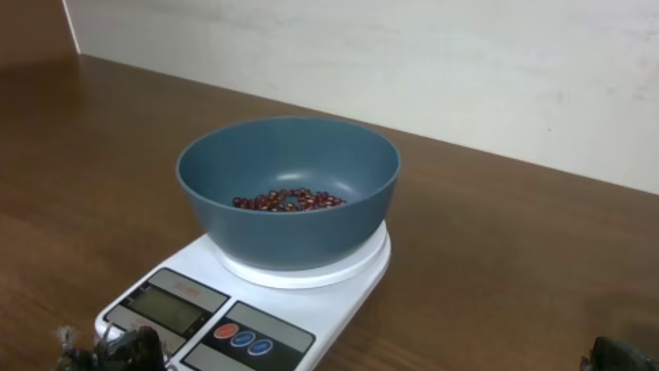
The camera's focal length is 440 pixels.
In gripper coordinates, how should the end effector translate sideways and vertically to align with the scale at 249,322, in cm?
9.0 cm to the left, 13.4 cm down

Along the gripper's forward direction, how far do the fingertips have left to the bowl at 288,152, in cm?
~31.9 cm

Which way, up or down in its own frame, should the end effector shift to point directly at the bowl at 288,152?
down

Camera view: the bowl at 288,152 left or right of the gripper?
left

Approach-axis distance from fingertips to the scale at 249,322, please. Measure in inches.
~6.4 in

